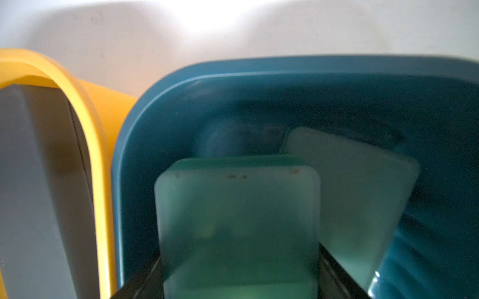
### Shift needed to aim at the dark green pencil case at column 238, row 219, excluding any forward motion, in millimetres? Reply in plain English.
Adjust 1 mm to the left and 34 mm up.

